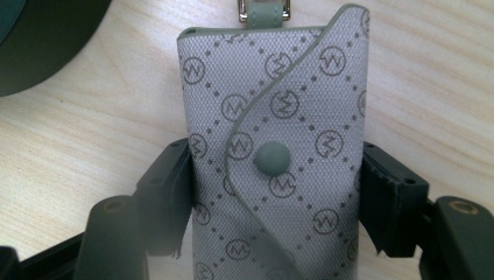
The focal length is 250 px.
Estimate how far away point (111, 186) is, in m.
0.110
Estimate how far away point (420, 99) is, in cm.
9.6
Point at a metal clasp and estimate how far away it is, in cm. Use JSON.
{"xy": [287, 16], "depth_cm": 8.8}
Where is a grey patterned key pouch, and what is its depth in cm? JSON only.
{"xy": [275, 79], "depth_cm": 6.6}
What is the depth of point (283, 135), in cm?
6.6
